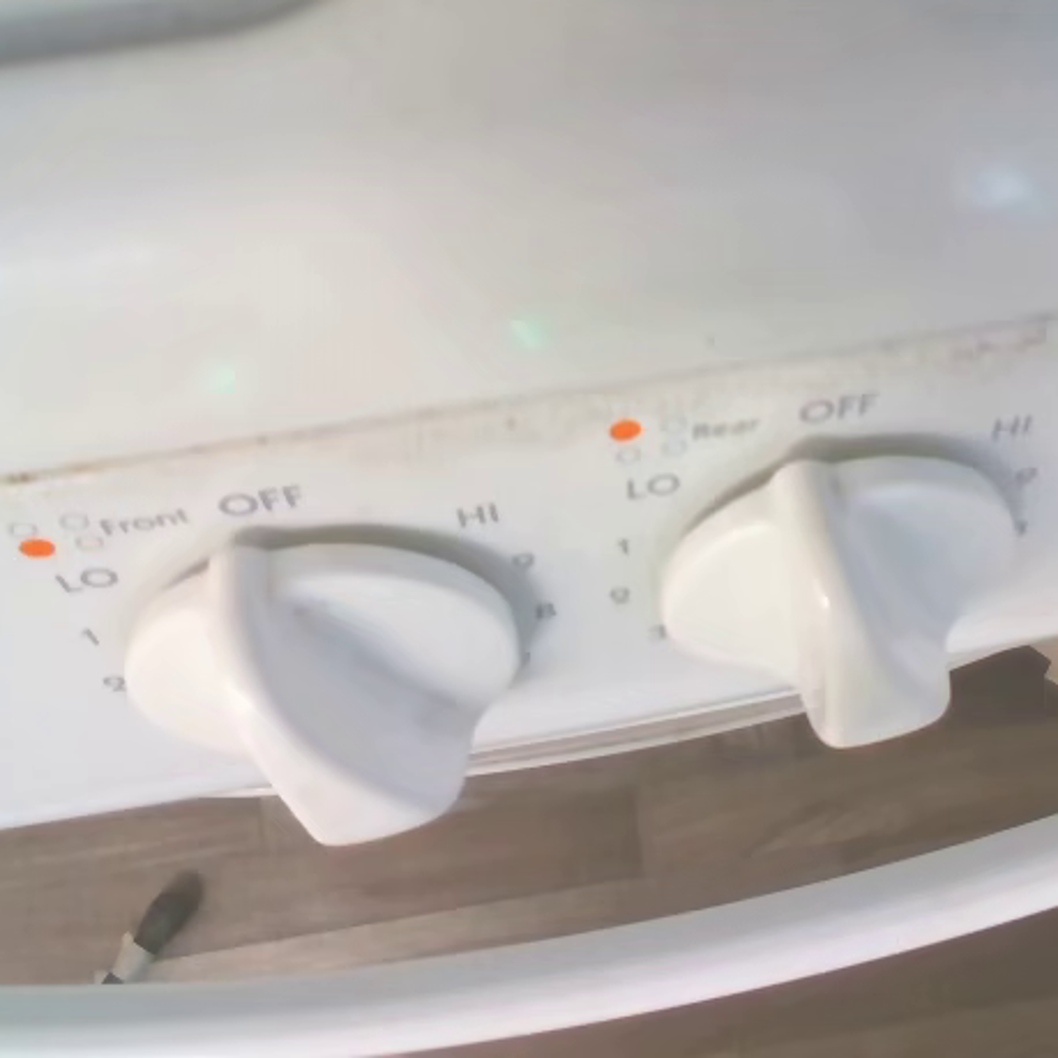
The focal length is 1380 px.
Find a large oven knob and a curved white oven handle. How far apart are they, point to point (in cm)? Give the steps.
Large oven knob: pixel (337, 664), depth ≈ 17.1 cm
Curved white oven handle: pixel (833, 925), depth ≈ 27.4 cm
Gap across the image ≈ 9.5 cm
Depth gap = 27.4 − 17.1 = 10.3 cm
Total distance = √(gap across the image² + depth gap²) = √(9.5² + 10.3²) = 14.0 cm
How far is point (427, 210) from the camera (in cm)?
13.4
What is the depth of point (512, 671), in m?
0.192
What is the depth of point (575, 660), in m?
0.209
